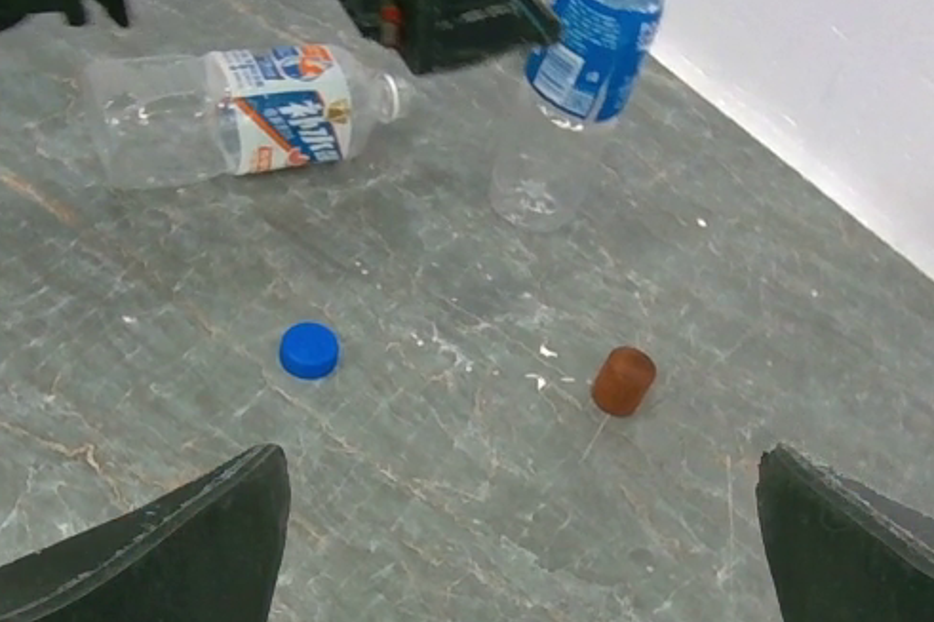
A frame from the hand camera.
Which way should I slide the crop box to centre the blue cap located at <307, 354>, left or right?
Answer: left
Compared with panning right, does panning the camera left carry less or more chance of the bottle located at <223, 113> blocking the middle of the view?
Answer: more
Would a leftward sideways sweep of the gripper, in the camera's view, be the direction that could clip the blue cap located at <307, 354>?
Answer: yes
